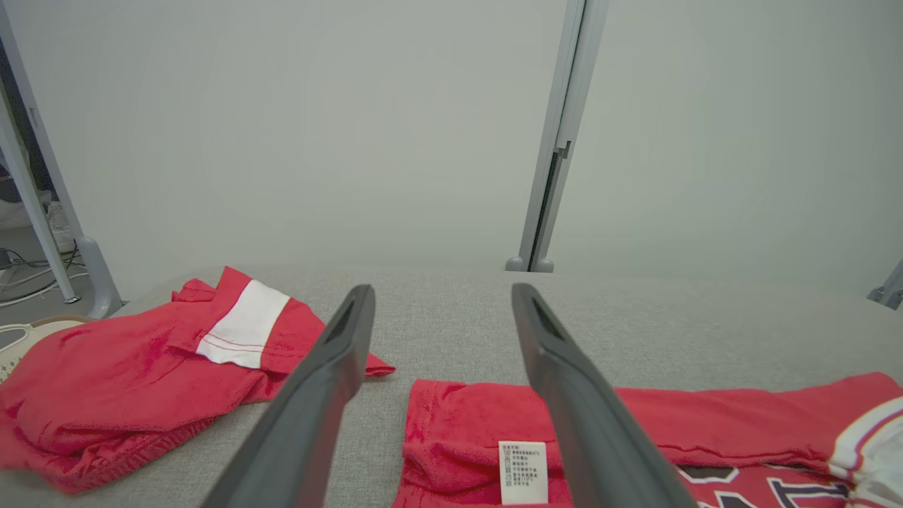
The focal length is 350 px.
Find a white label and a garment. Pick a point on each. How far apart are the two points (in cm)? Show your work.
White label: pixel (522, 454), depth ≈ 19.0 cm
Garment: pixel (114, 390), depth ≈ 20.5 cm
Gap across the image ≈ 25.1 cm
Depth gap = 20.5 − 19.0 = 1.5 cm
Total distance = √(gap across the image² + depth gap²) = √(25.1² + 1.5²) = 25.1 cm
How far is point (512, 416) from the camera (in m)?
0.219
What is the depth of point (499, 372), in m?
0.286
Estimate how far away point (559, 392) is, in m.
0.073
